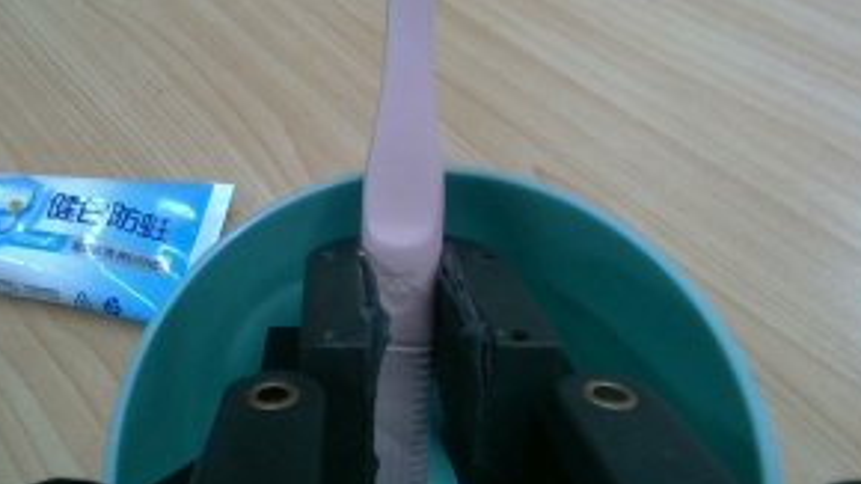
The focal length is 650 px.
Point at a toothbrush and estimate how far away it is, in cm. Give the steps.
Location: (402, 185)
Edges: (366, 254), (437, 255)
Span in pixels = √((437 - 366)² + (255 - 254)²) = 71 px
Actual span ≈ 1.1 cm
Distance from the camera = focal length · actual span / span in pixels = 650 · 1.1 / 71 = 10.1 cm
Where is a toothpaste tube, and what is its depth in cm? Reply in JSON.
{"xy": [78, 242], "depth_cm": 21.3}
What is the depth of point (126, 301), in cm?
20.7
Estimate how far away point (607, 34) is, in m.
0.274
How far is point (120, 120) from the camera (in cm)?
27.4
